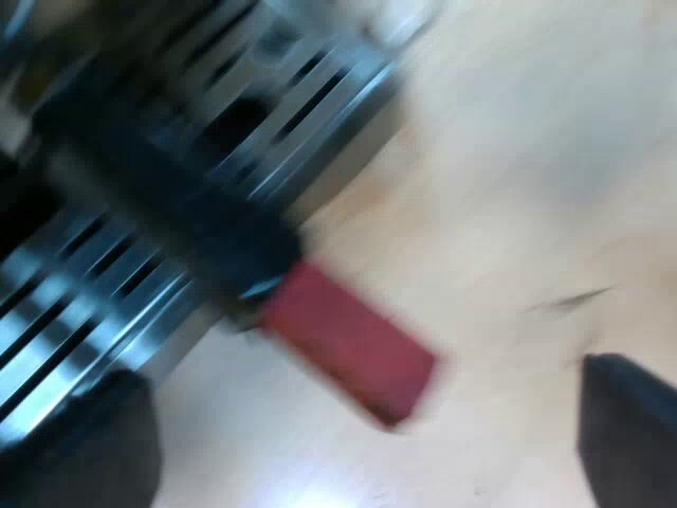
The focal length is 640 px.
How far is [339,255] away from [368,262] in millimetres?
18

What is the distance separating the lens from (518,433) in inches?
14.15

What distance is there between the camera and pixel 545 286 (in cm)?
40.0

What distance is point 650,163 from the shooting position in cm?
46.1

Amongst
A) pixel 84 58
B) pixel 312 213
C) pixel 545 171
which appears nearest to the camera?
pixel 84 58

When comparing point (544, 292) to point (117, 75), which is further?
point (544, 292)

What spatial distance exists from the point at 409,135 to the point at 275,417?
0.661 feet

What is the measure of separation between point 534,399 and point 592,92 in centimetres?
24.1

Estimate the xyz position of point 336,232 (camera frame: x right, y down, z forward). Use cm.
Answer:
(-0.6, -2.2, 38.0)

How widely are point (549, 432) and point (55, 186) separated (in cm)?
28.7

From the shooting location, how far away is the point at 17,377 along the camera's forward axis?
26.0 cm

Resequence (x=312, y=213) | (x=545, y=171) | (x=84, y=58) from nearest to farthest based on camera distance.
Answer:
(x=84, y=58) < (x=312, y=213) < (x=545, y=171)

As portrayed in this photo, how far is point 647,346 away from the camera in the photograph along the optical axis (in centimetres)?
40.1

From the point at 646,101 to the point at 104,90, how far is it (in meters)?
0.385

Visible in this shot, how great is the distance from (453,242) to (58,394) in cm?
23.7

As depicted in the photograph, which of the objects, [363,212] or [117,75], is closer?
[117,75]

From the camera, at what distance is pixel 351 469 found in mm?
330

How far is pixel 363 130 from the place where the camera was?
35.4cm

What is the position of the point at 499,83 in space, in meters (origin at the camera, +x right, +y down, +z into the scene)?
(0.108, -0.132, 0.455)

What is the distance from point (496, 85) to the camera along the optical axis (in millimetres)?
454

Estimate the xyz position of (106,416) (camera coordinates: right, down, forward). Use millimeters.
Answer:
(-37, 22, 98)

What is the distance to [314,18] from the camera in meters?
0.361

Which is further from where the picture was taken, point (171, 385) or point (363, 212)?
point (363, 212)
